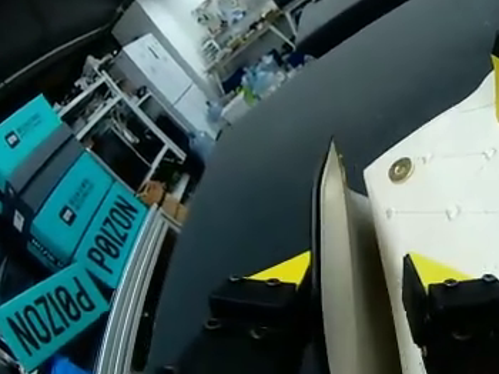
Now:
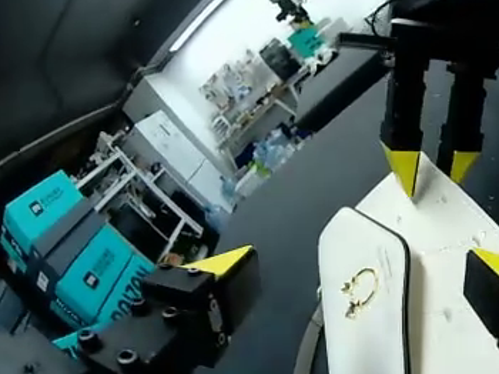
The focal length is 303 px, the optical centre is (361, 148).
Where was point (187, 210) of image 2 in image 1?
[171, 135]
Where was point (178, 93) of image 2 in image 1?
[170, 16]
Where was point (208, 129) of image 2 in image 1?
[198, 52]
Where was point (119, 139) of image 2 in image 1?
[106, 62]
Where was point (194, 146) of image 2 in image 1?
[182, 69]
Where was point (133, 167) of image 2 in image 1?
[118, 91]
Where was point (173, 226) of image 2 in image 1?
[155, 151]
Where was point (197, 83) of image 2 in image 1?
[190, 6]
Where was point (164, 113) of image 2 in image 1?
[154, 36]
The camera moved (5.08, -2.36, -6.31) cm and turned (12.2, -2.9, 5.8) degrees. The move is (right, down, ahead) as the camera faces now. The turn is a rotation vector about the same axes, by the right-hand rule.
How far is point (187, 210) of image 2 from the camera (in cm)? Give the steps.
Match in image 1: (171, 135)
Lens distortion: too large to triangulate
Depth ≈ 348.5 cm
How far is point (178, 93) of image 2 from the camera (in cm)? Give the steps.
Match in image 1: (170, 16)
Lens distortion: too large to triangulate
Depth ≈ 473.8 cm
